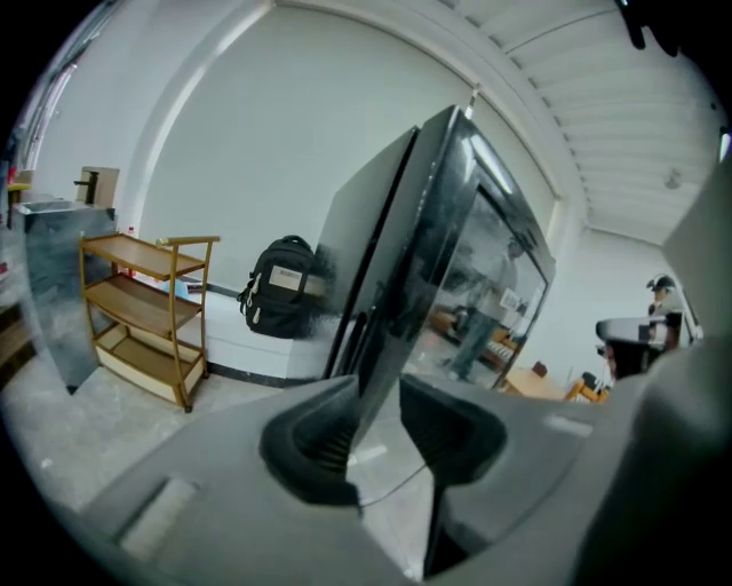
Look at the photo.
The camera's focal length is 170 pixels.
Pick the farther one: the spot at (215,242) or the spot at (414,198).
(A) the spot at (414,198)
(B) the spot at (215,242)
B
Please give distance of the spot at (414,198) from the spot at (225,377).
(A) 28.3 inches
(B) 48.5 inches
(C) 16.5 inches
B
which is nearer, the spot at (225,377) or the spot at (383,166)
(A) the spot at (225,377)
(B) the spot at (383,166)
B
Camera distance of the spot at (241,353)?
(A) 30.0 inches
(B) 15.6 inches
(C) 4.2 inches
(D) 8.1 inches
A
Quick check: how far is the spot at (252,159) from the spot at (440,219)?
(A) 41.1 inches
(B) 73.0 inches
A
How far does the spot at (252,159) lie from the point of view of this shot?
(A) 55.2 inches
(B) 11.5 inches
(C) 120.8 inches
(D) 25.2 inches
D
